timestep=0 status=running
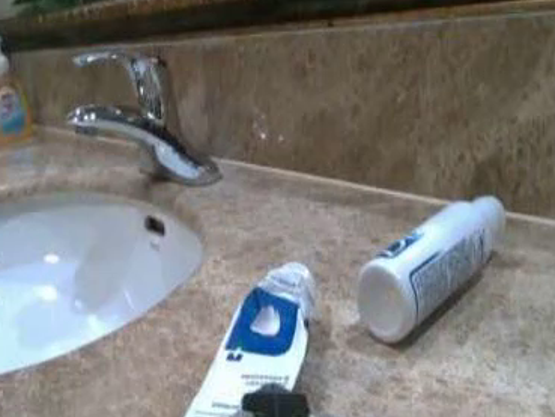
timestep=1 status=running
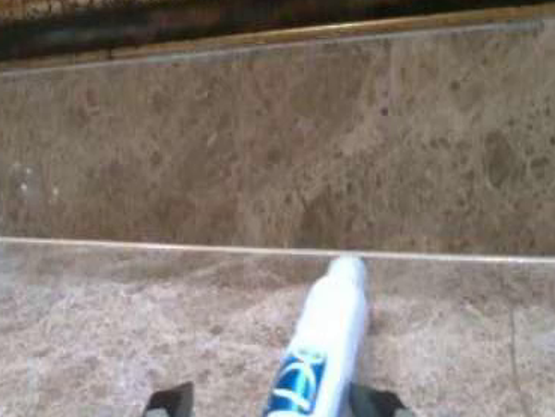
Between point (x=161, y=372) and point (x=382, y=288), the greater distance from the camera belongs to point (x=382, y=288).
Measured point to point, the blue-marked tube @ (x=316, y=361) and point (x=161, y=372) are 11.5 cm apart.
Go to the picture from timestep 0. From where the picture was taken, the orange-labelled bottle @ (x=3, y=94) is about 96.3 cm away.
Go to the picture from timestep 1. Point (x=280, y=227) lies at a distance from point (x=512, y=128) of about 17.3 cm.
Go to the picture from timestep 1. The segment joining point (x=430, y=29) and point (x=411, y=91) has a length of 3.2 cm.
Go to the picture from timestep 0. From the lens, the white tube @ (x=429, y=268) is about 28.9 cm away.
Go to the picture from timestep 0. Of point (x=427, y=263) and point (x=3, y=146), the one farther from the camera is point (x=3, y=146).
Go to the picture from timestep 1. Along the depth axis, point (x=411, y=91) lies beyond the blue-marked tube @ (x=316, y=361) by 12.2 cm.
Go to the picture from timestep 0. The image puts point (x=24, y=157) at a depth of 83.9 cm.
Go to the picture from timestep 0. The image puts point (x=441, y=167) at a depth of 46.5 cm.
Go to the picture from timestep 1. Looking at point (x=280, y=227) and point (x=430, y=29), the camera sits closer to point (x=430, y=29).
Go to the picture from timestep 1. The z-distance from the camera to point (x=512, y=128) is 33.8 cm.
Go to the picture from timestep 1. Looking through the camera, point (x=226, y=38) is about 37.1 cm away.
